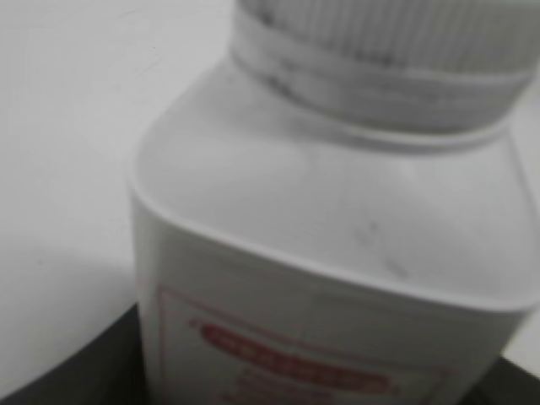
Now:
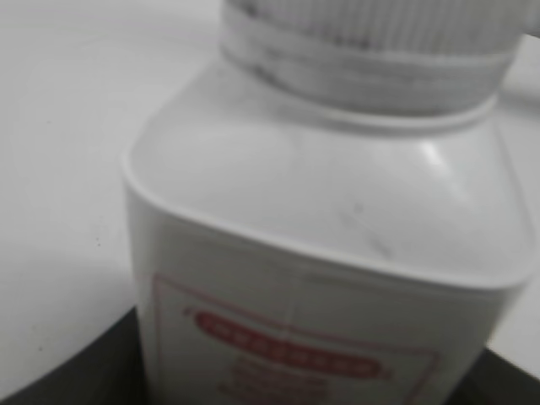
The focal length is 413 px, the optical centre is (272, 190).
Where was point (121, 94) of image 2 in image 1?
[187, 46]
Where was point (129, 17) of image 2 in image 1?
out of view
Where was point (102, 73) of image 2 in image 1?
[166, 25]
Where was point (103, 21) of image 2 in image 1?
out of view
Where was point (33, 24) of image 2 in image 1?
out of view
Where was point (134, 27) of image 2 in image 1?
out of view
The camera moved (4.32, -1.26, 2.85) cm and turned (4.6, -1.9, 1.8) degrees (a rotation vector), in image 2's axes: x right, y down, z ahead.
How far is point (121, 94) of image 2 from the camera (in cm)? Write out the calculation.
Match in image 1: (187, 46)
Lens distortion: small
Corrected for the turn = (187, 46) rotated by (-4.6, 1.9, -1.8) degrees = (199, 85)
Parallax in x = 199 - 121 = 78 px
Pixels from centre = 199 - 272 = -73 px
Depth = (focal length × move right - pixels from centre × move ahead) / parallax = (413 × 4.32 - (-73) × 2.85) / 78 = (1784.16 - (-208.05)) / 78 = 1992.21 / 78 = 25.5 cm
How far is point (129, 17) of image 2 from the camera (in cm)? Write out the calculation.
Match in image 1: out of view, so can't triangulate
Depth ≈ 33.2 cm
